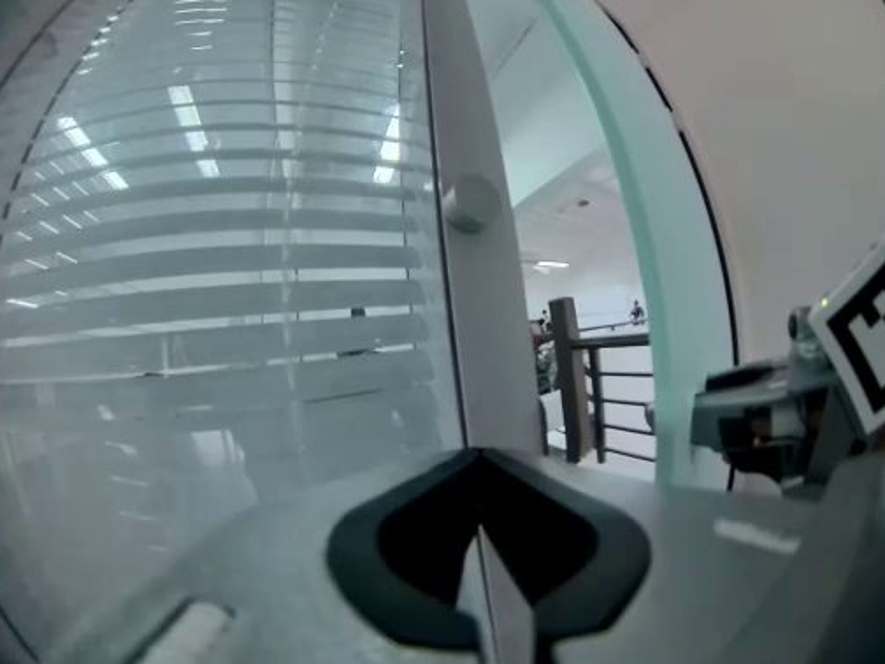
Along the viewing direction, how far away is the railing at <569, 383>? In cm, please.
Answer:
163.7 cm.
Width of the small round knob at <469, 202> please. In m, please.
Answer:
0.027 m.
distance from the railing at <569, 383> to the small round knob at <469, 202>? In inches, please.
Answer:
67.9 in.
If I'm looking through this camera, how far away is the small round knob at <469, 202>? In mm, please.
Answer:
124 mm.
